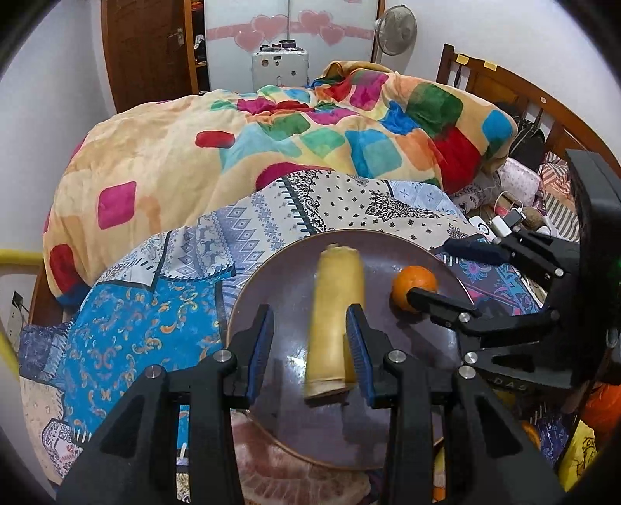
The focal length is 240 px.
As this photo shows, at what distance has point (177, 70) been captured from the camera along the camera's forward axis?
4.769 ft

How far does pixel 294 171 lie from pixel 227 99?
53.5 centimetres

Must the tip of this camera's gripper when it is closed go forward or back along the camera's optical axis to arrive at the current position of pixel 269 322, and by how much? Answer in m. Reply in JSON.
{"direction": "back", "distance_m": 0.026}

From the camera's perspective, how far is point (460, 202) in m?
0.535

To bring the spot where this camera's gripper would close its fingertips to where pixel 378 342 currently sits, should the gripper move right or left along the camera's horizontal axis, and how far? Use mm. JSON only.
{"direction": "right", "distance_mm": 27}

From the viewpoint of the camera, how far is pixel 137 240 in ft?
0.997

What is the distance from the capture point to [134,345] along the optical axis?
15.2 centimetres

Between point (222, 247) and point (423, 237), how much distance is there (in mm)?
252

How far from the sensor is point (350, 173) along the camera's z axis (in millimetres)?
407

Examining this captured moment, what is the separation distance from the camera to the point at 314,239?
0.215 metres

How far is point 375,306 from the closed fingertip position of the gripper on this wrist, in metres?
0.077

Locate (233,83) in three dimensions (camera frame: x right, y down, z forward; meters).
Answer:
(-0.585, -1.248, 1.400)

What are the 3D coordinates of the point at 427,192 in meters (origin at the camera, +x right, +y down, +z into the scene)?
(0.241, -0.120, 0.442)

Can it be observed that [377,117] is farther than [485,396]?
Yes

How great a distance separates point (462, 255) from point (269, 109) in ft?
2.337

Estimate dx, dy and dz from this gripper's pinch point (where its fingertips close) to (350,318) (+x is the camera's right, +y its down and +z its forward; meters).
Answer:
(0.019, -0.002, -0.020)

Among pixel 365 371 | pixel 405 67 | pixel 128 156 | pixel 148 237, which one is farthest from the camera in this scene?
pixel 405 67

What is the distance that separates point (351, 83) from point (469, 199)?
22.87 inches

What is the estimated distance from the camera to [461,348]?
102 millimetres

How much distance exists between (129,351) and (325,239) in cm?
20.9

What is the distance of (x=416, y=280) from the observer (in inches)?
6.63

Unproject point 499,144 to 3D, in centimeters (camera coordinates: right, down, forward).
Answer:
(45.8, -25.7, 40.3)

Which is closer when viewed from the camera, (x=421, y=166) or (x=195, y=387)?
(x=195, y=387)

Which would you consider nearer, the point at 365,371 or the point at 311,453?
the point at 365,371

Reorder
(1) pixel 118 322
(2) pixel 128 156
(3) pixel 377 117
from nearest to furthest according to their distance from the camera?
(1) pixel 118 322, (2) pixel 128 156, (3) pixel 377 117

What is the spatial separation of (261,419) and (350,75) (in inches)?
39.43

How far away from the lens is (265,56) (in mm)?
1098
